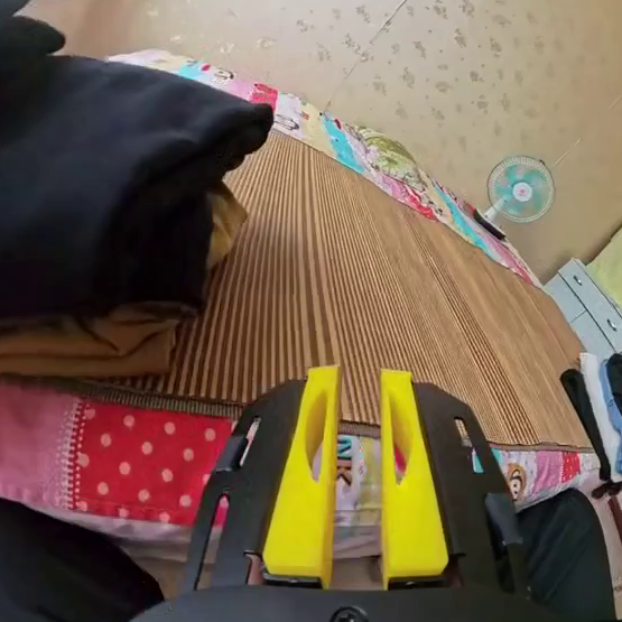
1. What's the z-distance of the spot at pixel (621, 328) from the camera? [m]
1.993 m
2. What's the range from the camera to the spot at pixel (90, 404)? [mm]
267 mm
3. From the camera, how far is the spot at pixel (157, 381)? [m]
0.312 m
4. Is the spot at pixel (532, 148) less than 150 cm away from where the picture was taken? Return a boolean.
false
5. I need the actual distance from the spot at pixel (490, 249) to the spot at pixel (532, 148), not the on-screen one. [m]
1.258 m
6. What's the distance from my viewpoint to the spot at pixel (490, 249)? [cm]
159.5 cm
